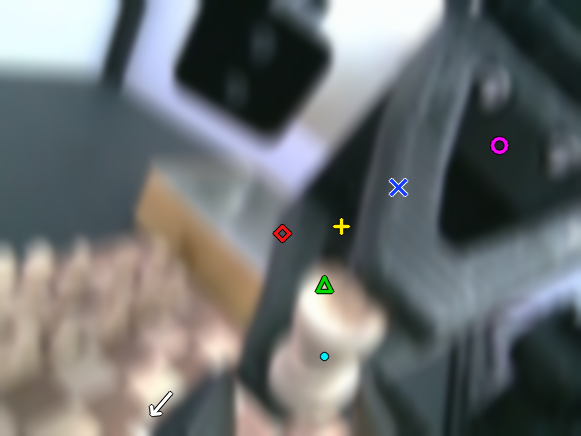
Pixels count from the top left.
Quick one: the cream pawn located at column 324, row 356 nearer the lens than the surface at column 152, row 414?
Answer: yep
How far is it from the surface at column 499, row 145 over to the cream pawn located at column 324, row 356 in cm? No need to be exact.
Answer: 7
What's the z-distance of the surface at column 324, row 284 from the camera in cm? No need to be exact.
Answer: 6
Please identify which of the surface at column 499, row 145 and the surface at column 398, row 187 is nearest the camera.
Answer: surface at column 398, row 187
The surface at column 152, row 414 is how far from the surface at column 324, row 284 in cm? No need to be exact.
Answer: 24
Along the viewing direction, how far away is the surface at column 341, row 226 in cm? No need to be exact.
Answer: 14
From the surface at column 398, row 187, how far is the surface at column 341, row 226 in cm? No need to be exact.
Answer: 7
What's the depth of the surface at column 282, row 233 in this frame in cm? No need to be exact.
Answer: 13
